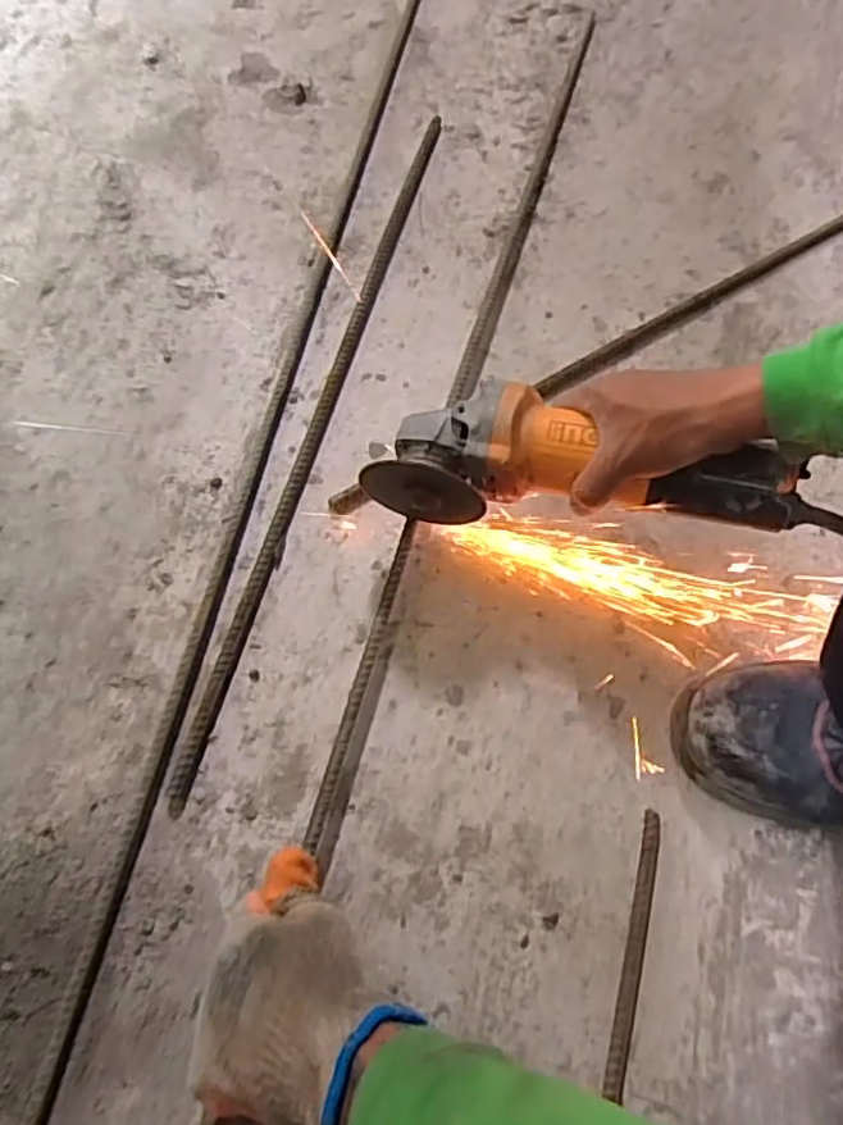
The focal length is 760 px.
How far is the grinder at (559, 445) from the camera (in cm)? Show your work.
Edges: (365, 465), (798, 473)
Actual size ≈ 29.1 cm
Size in the image = √((798 - 365)² + (473 - 465)²) = 433 px
Depth = focal length × actual size / size in the image = 760 × 29.1 / 433 = 51.1 cm
